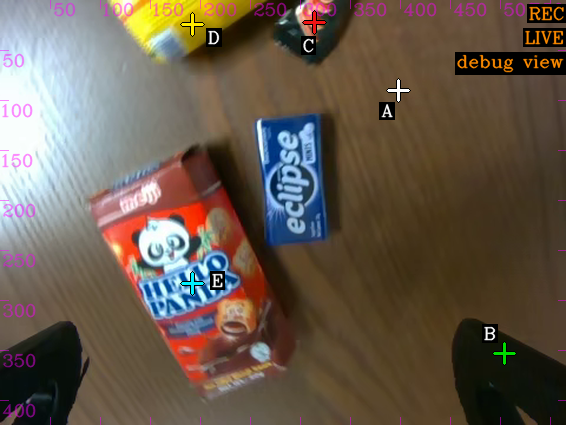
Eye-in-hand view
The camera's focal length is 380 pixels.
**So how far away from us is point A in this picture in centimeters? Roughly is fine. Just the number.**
24

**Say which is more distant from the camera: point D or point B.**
point D

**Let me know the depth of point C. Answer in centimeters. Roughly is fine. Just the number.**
21

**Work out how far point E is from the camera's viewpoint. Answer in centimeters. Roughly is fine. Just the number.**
22

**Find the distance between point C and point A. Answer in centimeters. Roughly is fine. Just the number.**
7

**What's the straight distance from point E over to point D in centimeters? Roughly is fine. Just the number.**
14

